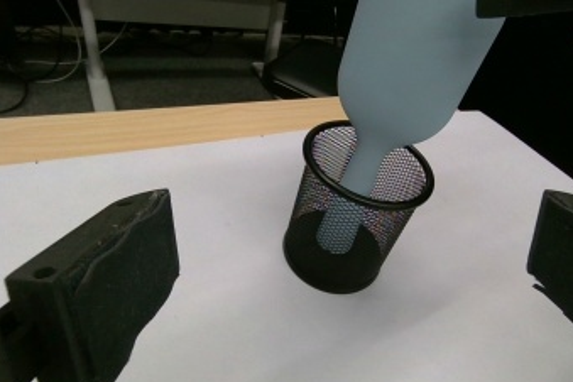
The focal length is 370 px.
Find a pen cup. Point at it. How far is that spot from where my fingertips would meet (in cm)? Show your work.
Where the fingertips would meet: pixel (362, 209), depth ~ 11.2 cm
Pen cup: pixel (335, 272), depth ~ 26.5 cm
Forward = object depth - fingertip depth = 26.5 - 11.2 = 15.3 cm
Right of the fingertips ~ -0.5 cm
Down from the fingertips ~ 4.8 cm
Total distance = sqrt(forward**2 + right**2 + down**2) = sqrt(15.3**2 + (-0.5)**2 + 4.8**2) = 16.0 cm
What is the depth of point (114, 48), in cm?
168.4
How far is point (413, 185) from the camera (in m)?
0.262
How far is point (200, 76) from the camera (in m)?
1.703
